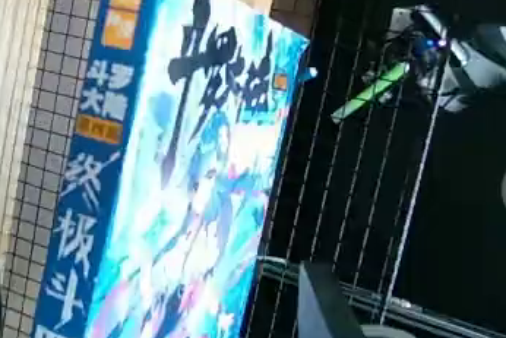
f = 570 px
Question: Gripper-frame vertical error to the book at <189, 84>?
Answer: up 5.1 cm

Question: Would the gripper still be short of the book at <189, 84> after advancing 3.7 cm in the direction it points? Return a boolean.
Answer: false

